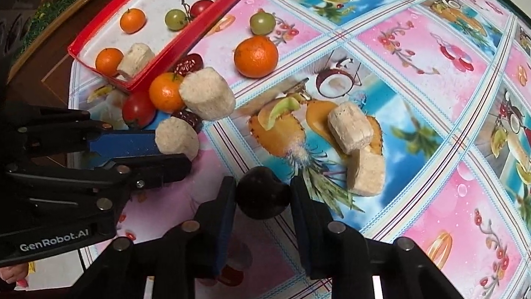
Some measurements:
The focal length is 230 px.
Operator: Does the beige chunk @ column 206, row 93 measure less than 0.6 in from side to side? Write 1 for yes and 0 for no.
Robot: 0
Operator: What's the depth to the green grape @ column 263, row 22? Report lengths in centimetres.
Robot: 20.6 cm.
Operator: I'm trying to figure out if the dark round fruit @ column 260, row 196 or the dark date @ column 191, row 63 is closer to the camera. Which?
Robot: The dark round fruit.
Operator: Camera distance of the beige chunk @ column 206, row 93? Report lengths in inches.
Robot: 6.2 in.
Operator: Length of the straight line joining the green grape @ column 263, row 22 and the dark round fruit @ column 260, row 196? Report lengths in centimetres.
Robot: 16.4 cm.
